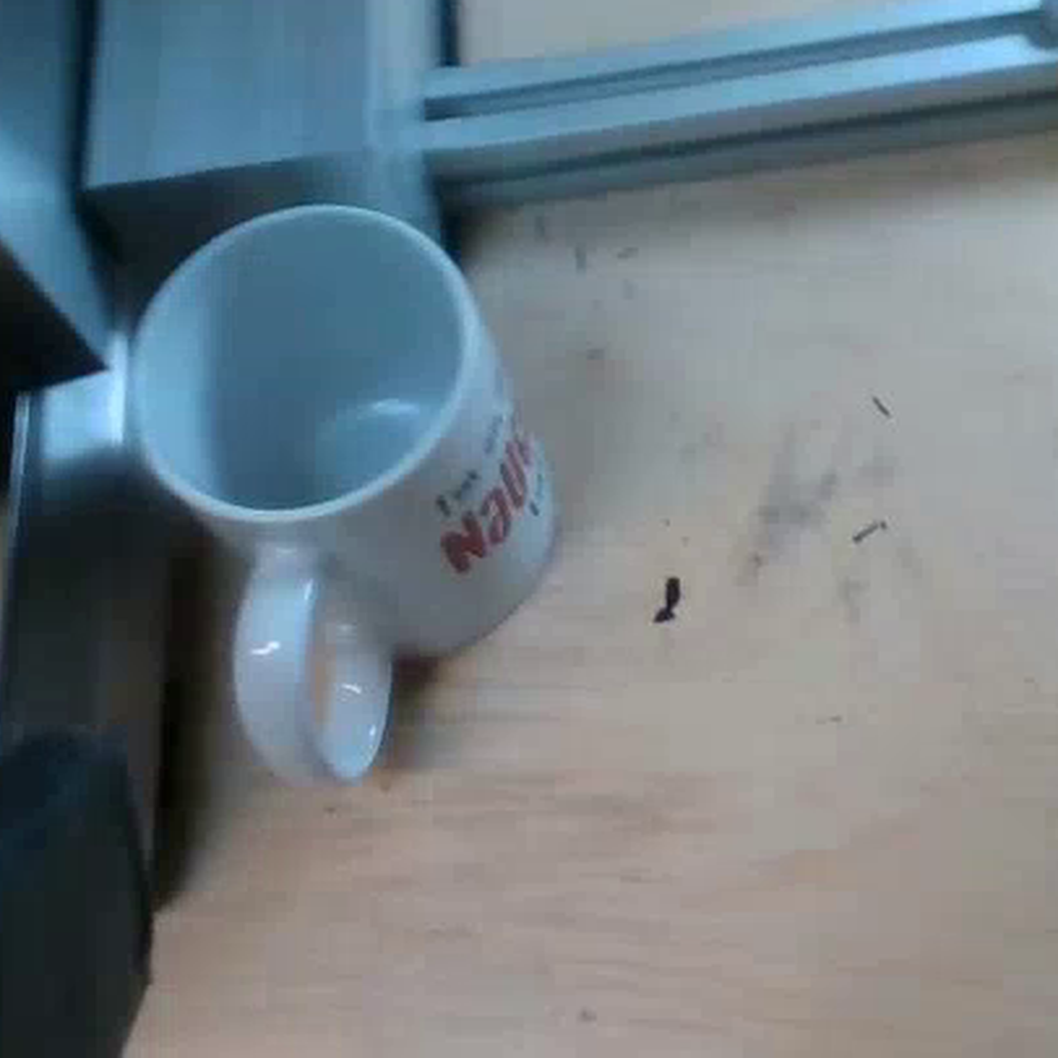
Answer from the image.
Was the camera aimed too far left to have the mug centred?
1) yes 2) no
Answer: 2
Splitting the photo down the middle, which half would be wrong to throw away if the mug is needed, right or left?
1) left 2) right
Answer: 1
